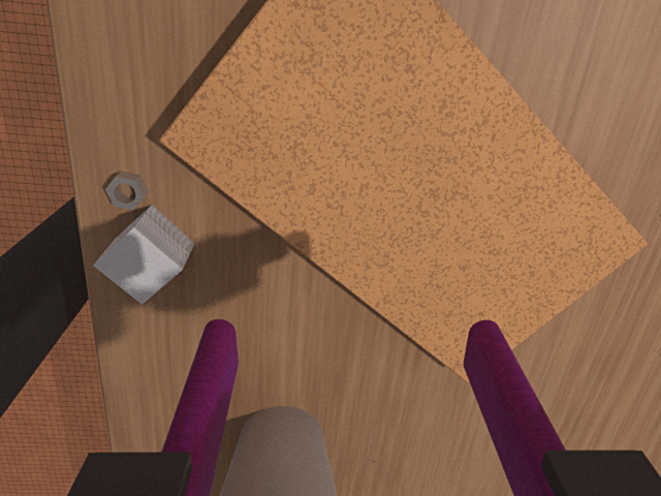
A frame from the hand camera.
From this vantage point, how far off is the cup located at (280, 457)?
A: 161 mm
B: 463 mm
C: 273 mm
C: 273 mm
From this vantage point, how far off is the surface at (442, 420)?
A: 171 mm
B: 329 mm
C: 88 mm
B: 329 mm
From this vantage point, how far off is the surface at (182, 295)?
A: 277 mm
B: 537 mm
A: 277 mm
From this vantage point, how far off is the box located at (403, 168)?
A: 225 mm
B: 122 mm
A: 225 mm
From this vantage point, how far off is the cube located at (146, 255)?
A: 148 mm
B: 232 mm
B: 232 mm
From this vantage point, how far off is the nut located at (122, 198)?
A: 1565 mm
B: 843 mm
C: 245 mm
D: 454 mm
C: 245 mm
